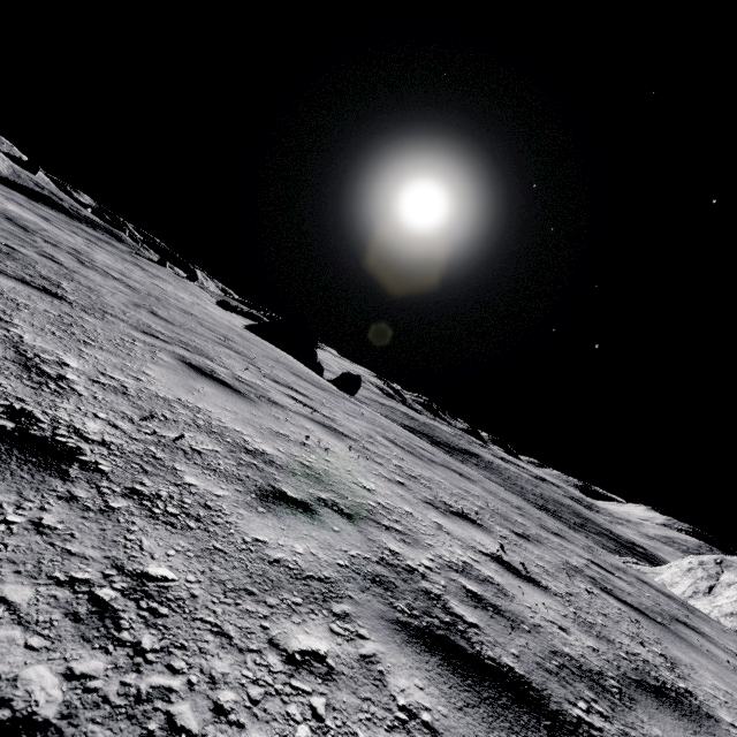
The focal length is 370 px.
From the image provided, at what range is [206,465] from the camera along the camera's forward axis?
2199 mm

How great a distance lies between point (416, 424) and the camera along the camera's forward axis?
7550cm

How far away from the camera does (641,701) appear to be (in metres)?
2.13

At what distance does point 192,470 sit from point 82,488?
62 cm

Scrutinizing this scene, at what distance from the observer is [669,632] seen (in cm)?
418

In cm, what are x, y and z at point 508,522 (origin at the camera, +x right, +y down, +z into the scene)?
(214, 235, 564)

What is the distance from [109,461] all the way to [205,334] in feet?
24.5

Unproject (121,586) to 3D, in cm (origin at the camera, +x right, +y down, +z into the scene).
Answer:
(-76, 67, 113)

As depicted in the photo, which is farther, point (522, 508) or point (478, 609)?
point (522, 508)

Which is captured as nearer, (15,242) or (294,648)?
(294,648)

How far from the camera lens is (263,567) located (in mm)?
1556

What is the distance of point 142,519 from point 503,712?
5.28 feet

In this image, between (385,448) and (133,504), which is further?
(385,448)

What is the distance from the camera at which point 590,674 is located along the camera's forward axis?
2.12 meters

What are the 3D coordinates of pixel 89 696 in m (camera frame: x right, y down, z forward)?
(-0.62, 0.73, 0.82)

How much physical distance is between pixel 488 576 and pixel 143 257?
57.9 meters

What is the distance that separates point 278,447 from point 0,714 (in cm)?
250

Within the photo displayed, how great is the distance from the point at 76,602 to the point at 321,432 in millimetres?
3789

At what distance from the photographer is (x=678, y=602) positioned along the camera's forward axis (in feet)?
24.0

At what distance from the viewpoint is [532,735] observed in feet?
4.59

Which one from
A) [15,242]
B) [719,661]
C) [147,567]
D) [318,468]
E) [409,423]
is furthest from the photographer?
[409,423]

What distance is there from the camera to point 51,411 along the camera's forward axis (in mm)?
1905

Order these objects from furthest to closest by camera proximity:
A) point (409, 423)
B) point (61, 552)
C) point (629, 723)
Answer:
1. point (409, 423)
2. point (629, 723)
3. point (61, 552)
